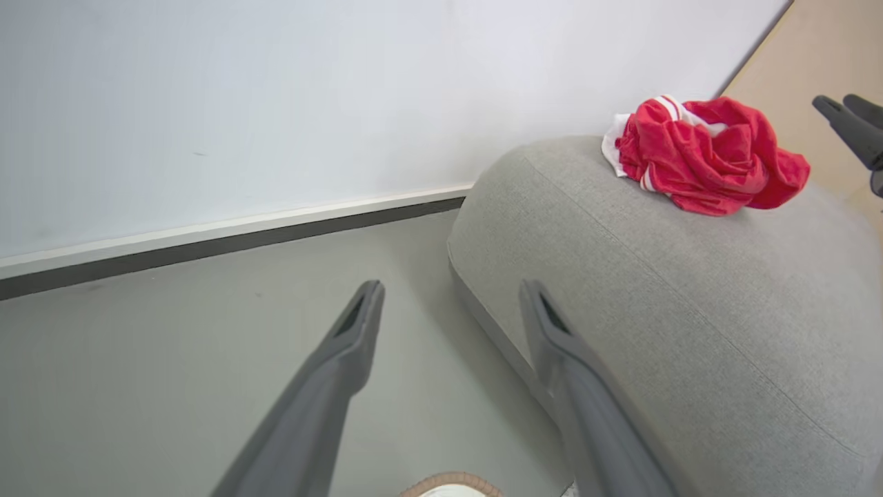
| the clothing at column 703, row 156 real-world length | 21.8 centimeters |
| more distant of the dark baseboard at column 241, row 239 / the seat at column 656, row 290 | the dark baseboard |
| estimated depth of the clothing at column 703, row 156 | 40.0 centimeters |
